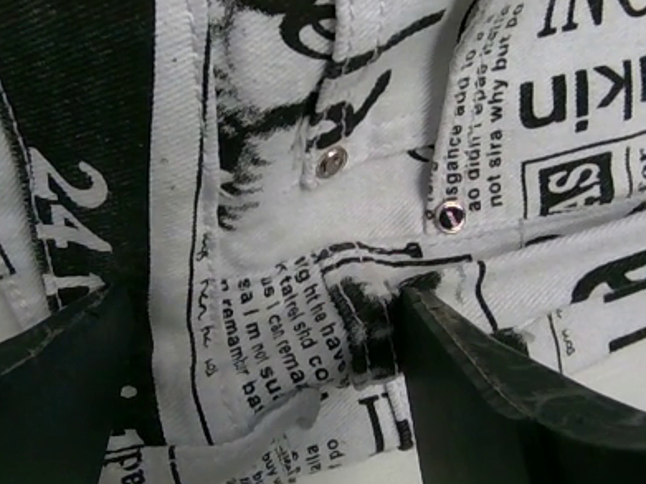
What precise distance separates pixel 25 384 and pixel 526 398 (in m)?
0.07

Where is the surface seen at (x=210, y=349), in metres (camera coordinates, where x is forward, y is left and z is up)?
(0.152, 0.027, -0.025)

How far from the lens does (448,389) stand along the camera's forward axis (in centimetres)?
10.6

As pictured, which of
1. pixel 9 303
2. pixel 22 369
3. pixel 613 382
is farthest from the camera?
pixel 613 382

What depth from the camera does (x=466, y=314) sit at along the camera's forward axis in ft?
0.56

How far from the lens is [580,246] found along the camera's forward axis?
178mm

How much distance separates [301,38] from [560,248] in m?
0.10

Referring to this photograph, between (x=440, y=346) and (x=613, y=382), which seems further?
(x=613, y=382)

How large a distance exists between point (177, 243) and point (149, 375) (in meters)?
0.03

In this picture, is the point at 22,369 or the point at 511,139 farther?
the point at 511,139

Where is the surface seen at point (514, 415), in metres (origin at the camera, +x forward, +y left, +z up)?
(0.079, -0.023, -0.021)

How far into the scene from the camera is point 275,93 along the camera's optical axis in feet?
0.41

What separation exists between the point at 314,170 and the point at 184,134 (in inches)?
1.29

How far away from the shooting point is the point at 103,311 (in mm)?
129

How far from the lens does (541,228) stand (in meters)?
0.17

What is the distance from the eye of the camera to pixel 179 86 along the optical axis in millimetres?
117

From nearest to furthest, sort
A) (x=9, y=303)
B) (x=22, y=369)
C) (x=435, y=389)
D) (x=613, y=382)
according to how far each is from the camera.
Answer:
(x=22, y=369)
(x=435, y=389)
(x=9, y=303)
(x=613, y=382)

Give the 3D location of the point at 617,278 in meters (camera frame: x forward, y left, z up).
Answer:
(0.188, -0.083, -0.010)

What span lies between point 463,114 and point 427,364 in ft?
0.20

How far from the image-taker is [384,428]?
175mm

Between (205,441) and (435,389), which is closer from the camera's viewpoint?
(435,389)

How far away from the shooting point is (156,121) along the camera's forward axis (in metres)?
0.12
